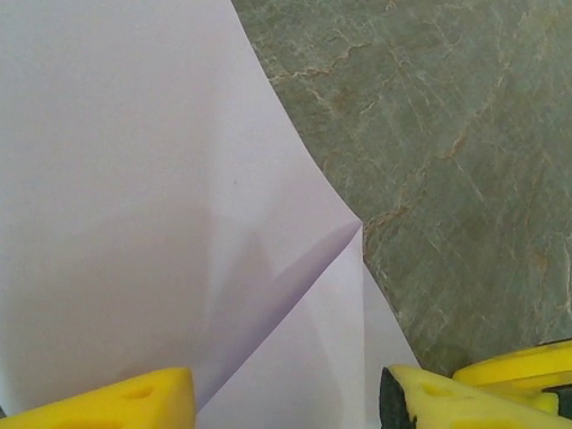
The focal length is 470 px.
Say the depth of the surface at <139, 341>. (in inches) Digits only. 3.9
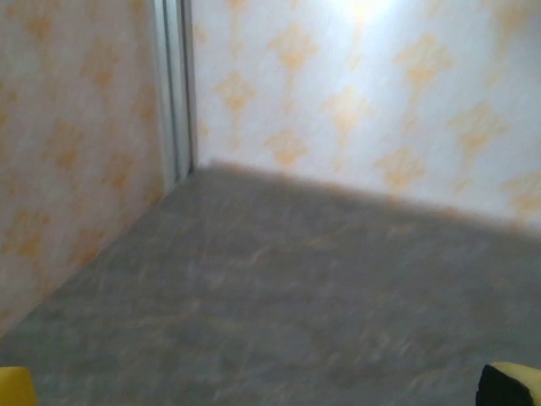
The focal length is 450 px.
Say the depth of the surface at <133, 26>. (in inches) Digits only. 19.9
